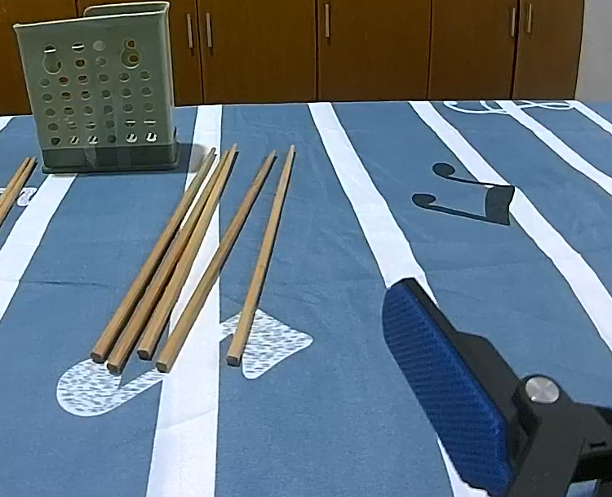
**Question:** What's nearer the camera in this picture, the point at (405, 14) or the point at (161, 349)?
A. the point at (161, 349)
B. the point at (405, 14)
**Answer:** A. the point at (161, 349)

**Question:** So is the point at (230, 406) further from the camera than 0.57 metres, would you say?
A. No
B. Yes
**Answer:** A. No

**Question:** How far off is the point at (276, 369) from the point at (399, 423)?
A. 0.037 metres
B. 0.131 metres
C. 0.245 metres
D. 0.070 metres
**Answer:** D. 0.070 metres

